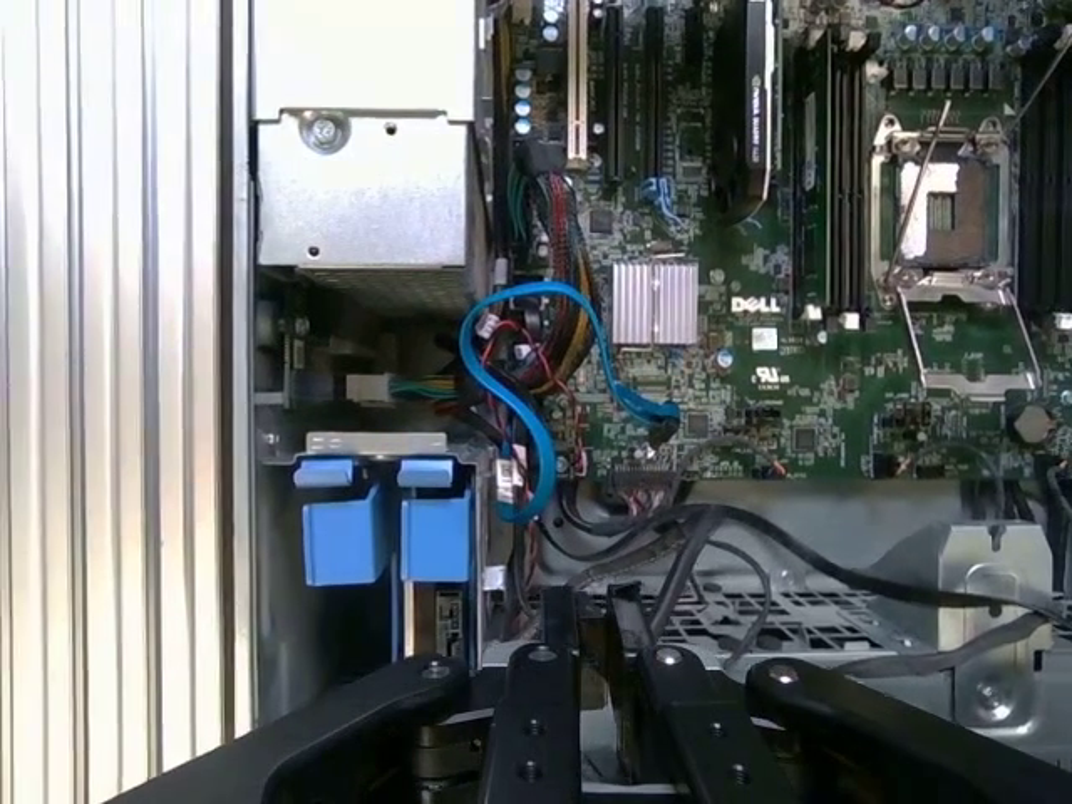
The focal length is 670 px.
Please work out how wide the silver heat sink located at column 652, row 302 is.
4.4 centimetres
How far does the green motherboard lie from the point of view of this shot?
34.9 centimetres
